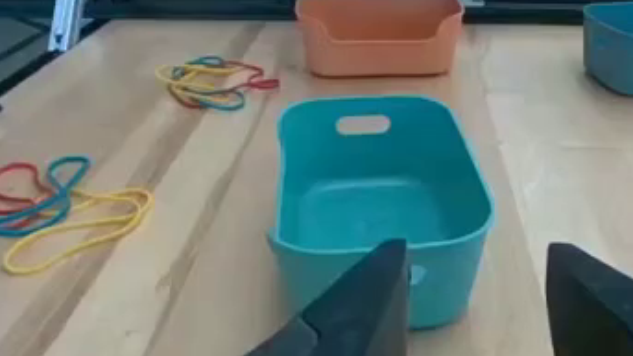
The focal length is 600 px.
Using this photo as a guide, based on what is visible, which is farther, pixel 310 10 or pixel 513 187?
pixel 310 10

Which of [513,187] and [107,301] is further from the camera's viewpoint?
[513,187]

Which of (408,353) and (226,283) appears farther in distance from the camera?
(226,283)

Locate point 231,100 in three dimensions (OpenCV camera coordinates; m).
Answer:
(-0.069, -0.066, 0.529)

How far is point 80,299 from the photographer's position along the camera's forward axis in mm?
327

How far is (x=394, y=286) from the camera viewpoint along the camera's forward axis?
0.278ft

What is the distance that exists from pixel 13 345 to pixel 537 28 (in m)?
0.599

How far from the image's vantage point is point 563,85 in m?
0.524

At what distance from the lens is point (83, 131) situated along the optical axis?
495mm

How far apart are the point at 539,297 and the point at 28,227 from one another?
0.976 ft

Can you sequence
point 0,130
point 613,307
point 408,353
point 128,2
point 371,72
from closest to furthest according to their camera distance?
point 613,307
point 408,353
point 0,130
point 371,72
point 128,2

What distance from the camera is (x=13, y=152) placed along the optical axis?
471 millimetres

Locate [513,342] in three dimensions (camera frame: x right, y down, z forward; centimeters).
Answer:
(9.4, 7.8, 27.4)

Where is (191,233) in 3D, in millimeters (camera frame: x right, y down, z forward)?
(-71, 32, 370)

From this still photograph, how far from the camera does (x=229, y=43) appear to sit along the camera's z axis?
66.0 cm

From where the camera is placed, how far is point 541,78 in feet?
1.785

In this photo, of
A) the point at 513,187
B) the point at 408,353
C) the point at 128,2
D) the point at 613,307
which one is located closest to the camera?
the point at 613,307

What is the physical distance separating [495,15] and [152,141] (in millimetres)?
431

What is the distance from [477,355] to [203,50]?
0.471 m

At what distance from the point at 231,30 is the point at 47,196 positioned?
0.349 metres

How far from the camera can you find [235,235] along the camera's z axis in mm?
364

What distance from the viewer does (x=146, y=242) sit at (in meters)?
0.366

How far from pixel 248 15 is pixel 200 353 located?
52.3 centimetres
